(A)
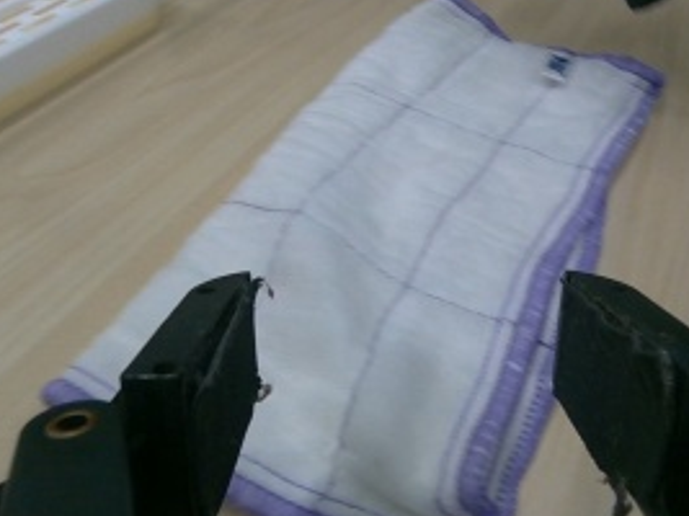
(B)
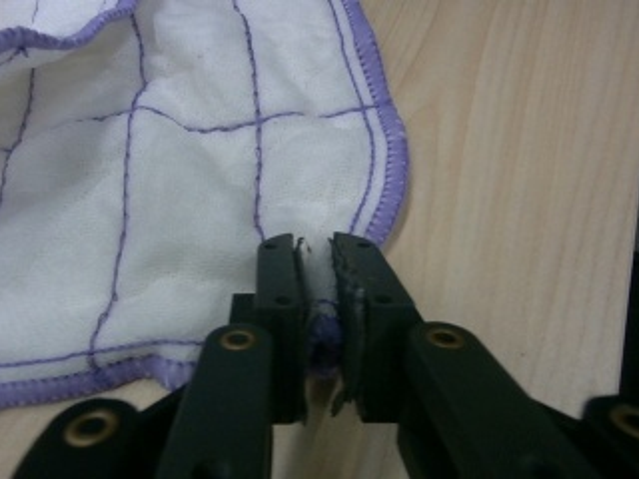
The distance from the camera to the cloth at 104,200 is 109 millimeters.
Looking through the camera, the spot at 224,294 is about 95 millimeters away.
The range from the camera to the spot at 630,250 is 120 millimeters.
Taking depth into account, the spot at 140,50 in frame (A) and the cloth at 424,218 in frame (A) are 185 millimeters apart.
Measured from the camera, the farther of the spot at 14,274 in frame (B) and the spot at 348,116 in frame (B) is the spot at 348,116 in frame (B).
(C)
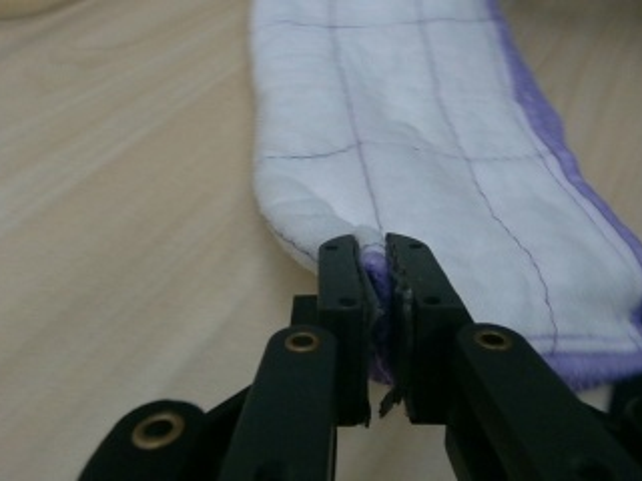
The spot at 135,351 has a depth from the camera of 128 millimeters.
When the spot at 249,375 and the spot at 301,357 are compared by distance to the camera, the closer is the spot at 301,357.
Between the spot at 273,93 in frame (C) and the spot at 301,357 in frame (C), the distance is 151 millimeters.
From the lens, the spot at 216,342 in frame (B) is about 66 millimeters away.
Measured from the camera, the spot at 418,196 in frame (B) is 128 millimeters away.
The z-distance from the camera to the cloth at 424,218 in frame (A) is 219 millimeters.
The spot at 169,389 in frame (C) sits 122 millimeters from the camera.
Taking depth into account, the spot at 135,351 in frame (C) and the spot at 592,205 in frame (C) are 170 millimeters apart.
